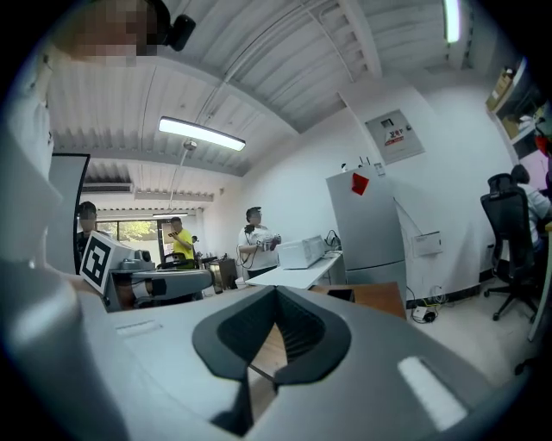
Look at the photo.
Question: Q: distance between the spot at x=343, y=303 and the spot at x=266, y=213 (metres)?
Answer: 2.476 m

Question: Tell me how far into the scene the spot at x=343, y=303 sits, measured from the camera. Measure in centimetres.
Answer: 7.9 cm

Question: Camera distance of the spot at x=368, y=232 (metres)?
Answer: 0.930 m

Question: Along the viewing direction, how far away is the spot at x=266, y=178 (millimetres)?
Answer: 2514 mm

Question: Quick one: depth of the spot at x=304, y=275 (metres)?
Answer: 0.930 m

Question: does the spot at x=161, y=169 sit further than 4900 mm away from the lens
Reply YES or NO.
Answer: NO

